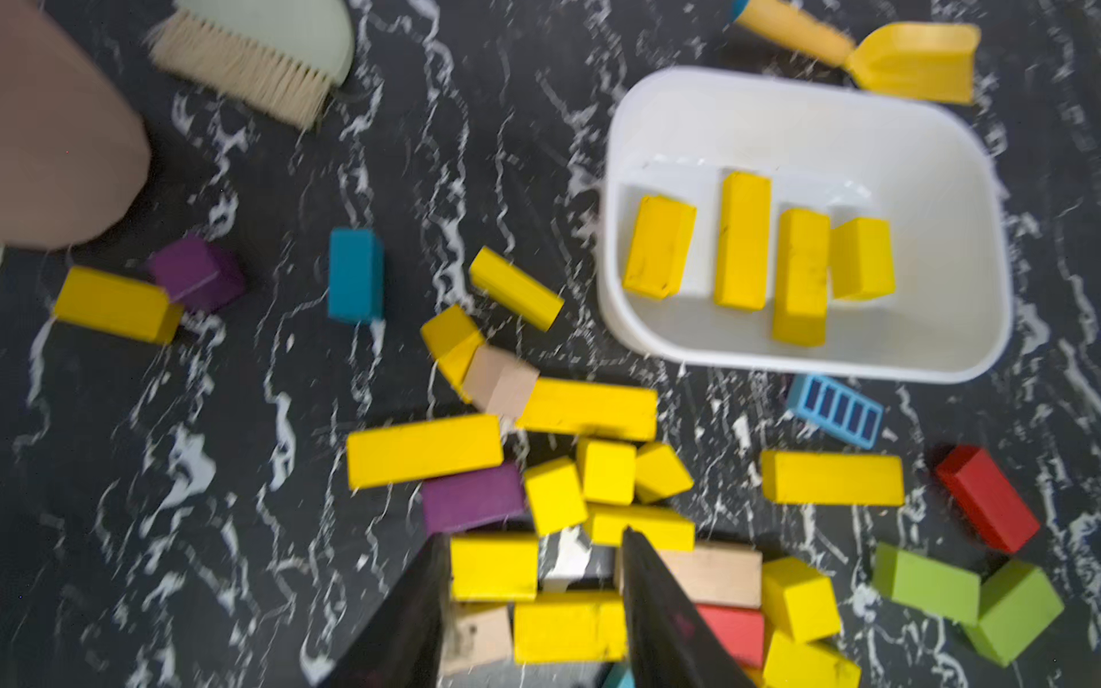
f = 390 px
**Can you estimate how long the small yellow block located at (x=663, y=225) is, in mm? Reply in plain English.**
close to 63 millimetres

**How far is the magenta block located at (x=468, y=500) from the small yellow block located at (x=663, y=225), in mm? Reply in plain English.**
Estimated: 200 millimetres.

